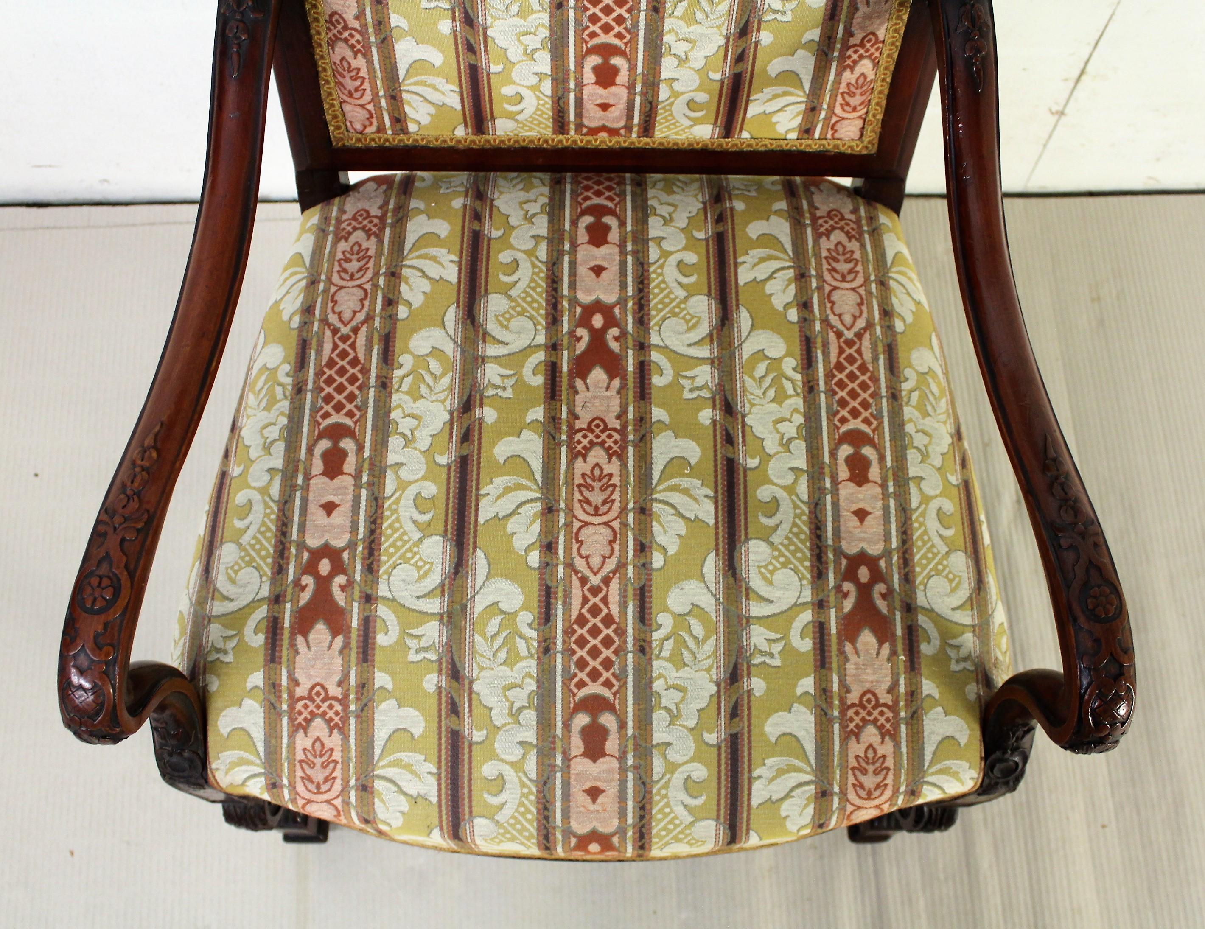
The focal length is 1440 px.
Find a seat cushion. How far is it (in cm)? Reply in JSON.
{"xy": [595, 523], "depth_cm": 99.5}
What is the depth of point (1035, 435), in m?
0.926
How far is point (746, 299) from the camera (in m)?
1.056
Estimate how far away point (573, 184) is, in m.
1.111
